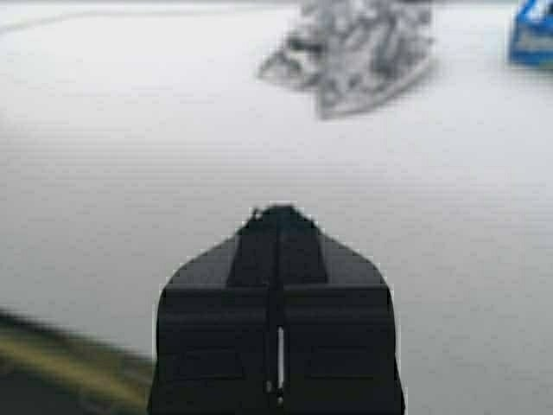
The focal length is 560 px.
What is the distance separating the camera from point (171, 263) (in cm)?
61.0

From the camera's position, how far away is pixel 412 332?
506 mm

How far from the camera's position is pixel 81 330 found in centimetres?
58.7

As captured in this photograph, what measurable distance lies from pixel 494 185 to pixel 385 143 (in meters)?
0.13

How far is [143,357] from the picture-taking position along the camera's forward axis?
0.55 metres

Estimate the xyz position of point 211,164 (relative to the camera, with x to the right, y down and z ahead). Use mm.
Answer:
(-112, -39, 685)

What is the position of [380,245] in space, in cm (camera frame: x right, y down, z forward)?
(8.0, 5.0, 56.6)

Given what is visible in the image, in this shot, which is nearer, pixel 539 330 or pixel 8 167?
pixel 539 330

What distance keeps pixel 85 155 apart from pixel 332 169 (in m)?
0.35

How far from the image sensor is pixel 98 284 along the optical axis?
618mm

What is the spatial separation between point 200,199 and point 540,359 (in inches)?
15.60

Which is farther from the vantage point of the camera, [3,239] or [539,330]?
[3,239]

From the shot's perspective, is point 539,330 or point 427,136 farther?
point 427,136

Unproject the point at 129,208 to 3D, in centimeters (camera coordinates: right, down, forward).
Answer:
(-21.0, 1.5, 67.3)

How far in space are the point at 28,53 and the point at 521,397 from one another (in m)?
0.91

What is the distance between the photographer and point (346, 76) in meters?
0.70

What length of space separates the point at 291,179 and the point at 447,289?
0.719 feet

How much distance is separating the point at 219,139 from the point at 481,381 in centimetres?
42.0

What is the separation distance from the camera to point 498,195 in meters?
0.57

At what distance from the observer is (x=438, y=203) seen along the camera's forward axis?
579 millimetres

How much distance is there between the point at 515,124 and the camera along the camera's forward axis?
24.27 inches
